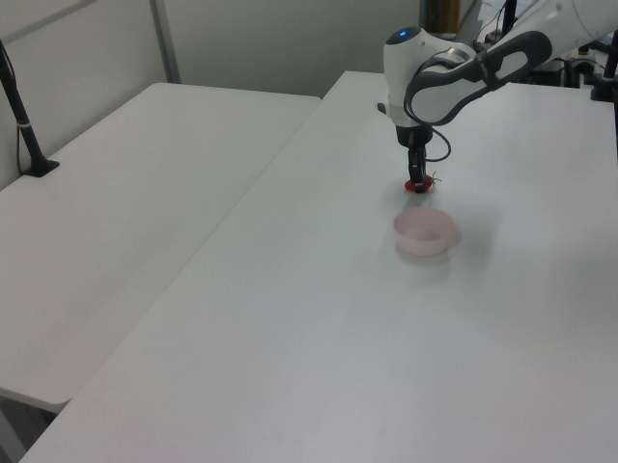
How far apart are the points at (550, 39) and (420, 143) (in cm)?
35.6
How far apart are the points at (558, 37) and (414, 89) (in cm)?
23.9
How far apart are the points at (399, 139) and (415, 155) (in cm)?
4.8
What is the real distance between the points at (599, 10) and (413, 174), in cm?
47.2
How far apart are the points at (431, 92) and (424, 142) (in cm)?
21.3
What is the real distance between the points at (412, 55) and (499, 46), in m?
0.187
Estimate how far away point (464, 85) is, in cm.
98.3
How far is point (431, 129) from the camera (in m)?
1.212
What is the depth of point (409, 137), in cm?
120.5
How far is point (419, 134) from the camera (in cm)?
119.8
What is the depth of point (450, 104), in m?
1.011
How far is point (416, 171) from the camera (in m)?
1.224
